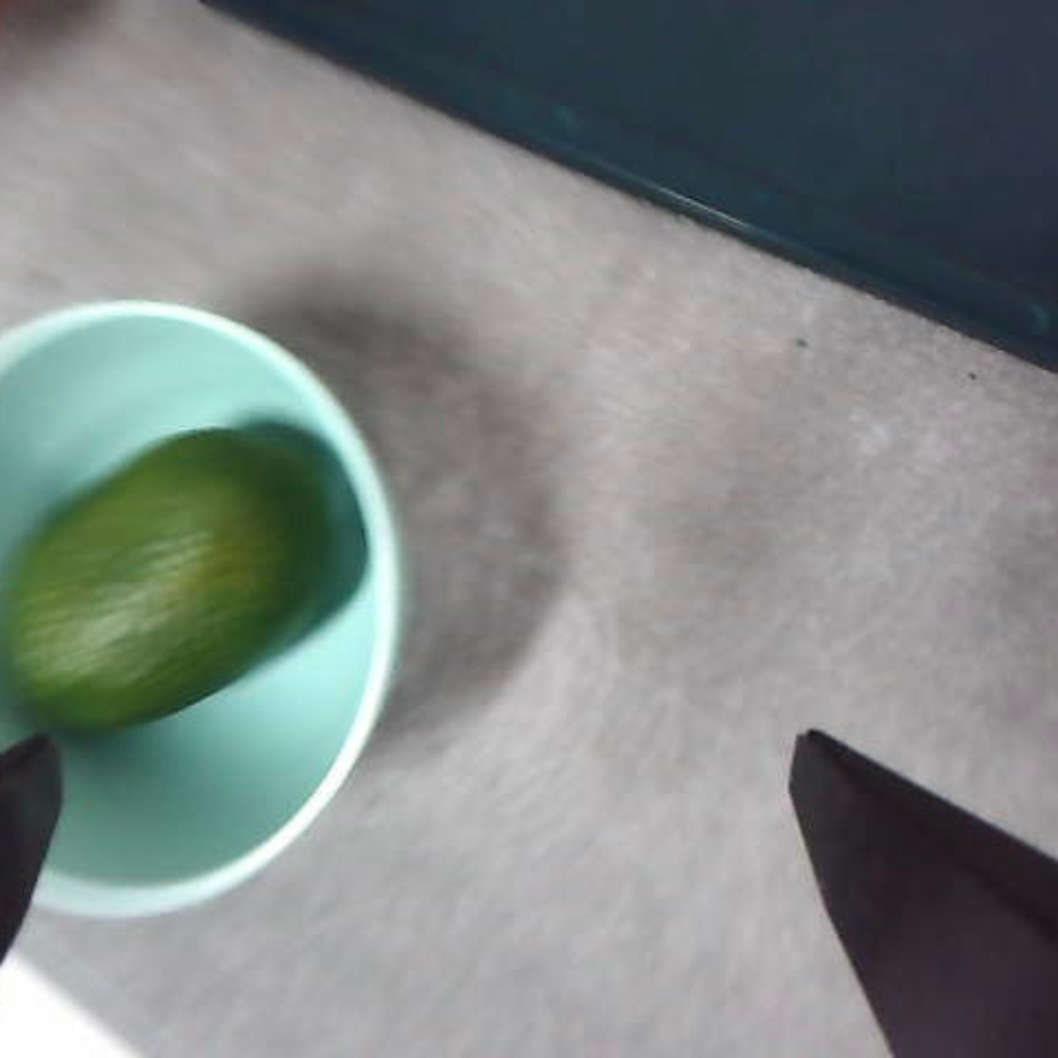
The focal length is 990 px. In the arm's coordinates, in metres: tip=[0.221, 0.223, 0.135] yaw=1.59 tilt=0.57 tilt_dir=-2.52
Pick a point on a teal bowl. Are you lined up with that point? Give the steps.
Teal bowl: pixel (184, 803)
Spot straight below the gripper: (590, 699)
Offset right in the image ~ -0.084 m
Offset up in the image ~ -0.023 m
Image right, in the arm's axes = (cos(yaw), sin(yaw)) = (cos(1.59), sin(1.59)) = (-0.019, 1.000)
Image up, in the arm's axes = (-sin(yaw), cos(yaw)) = (-1.000, -0.019)
Move = offset right * image right + offset up * image up = -0.084 * (-0.019, 1.000) + (-0.023) * (-1.000, -0.019) = (0.025, -0.084) m
New position = tip + move = (0.221, 0.223) + (0.025, -0.084) = (0.246, 0.139) m
Length of the move = sqrt(0.025**2 + (-0.084)**2) = 0.088 m
Lined up (within 0.02 m)? 0.088 >= 0.02, so no
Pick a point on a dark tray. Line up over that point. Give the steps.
Dark tray: pixel (915, 148)
Spot straight below the gripper: (590, 699)
Offset right in the image ~ 0.068 m
Offset up in the image ~ 0.118 m
Image right, in the arm's axes = (cos(yaw), sin(yaw)) = (cos(1.59), sin(1.59)) = (-0.019, 1.000)
Image up, in the arm's axes = (-sin(yaw), cos(yaw)) = (-1.000, -0.019)
Move = offset right * image right + offset up * image up = 0.068 * (-0.019, 1.000) + 0.118 * (-1.000, -0.019) = (-0.119, 0.066) m
New position = tip + move = (0.221, 0.223) + (-0.119, 0.066) = (0.102, 0.289) m
Length of the move = sqrt((-0.119)**2 + 0.066**2) = 0.136 m
Lined up to begin with (within 0.02 m)? 0.136 >= 0.02, so no
